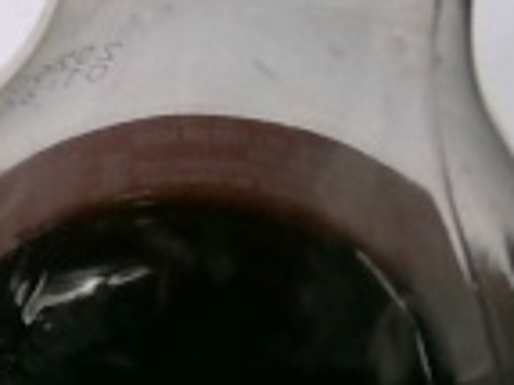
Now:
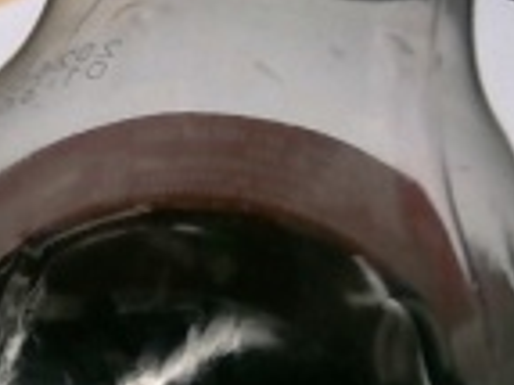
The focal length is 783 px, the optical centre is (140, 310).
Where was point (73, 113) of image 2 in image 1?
moved
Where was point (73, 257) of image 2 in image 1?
moved
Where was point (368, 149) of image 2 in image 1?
moved
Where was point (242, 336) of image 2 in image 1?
moved
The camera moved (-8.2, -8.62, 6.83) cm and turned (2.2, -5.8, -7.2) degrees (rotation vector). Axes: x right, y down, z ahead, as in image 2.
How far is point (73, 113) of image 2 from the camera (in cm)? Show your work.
Same point in image 1: it moved, so can't triangulate
Depth by eye: about 6.8 cm
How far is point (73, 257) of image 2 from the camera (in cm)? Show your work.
Same point in image 1: it moved, so can't triangulate
Depth by eye: about 7.0 cm
